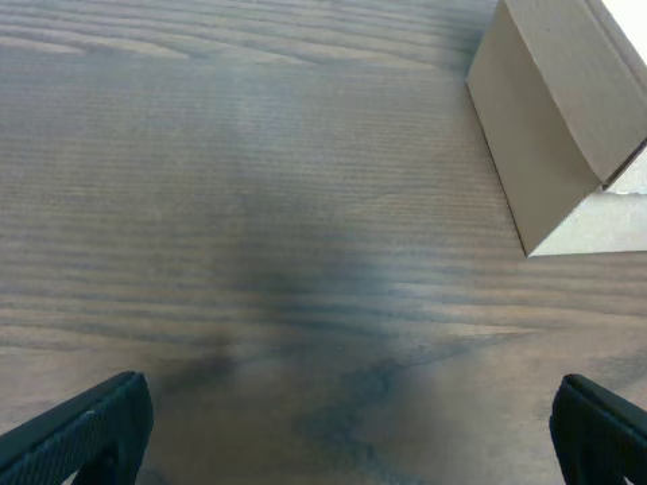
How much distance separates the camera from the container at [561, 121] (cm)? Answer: About 18.8 centimetres
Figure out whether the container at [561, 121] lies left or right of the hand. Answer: Right
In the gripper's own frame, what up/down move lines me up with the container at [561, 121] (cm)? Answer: Up: 3.6 centimetres
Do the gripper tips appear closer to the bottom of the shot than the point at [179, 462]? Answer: No
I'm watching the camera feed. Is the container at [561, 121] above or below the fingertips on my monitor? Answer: Above
